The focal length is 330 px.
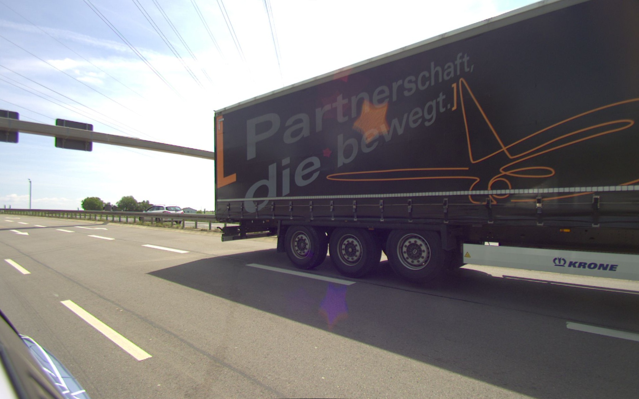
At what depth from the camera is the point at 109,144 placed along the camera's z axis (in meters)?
25.6

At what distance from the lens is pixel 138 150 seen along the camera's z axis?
2720 cm

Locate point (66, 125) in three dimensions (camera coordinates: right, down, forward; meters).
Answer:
(-18.03, -5.16, 24.14)

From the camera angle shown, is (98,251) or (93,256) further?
(98,251)

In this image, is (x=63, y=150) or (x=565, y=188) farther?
(x=63, y=150)

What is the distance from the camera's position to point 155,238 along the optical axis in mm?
14520

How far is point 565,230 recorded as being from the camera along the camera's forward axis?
4.21 metres

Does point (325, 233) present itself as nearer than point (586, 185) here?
No

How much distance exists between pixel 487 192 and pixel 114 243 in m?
12.8

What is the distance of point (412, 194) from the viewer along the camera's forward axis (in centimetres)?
540

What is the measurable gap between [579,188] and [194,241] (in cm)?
1204

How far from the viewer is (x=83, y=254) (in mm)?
9823

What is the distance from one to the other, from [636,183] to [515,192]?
118cm

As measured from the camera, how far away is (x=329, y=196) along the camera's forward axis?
21.4 feet

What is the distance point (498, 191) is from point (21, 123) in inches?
1078

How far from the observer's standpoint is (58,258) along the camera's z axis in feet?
29.9

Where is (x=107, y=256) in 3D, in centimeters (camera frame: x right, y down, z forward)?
(-590, 160, 948)

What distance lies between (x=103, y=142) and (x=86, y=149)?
159 centimetres

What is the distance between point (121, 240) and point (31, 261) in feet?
16.0

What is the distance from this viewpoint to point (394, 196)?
5.61 m

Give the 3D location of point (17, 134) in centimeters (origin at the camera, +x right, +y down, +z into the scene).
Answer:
(-1979, -412, 2211)

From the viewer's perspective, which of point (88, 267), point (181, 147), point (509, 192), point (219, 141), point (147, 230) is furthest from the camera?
point (181, 147)

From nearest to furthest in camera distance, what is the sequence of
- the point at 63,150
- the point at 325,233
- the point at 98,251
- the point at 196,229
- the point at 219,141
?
the point at 325,233 → the point at 219,141 → the point at 98,251 → the point at 196,229 → the point at 63,150
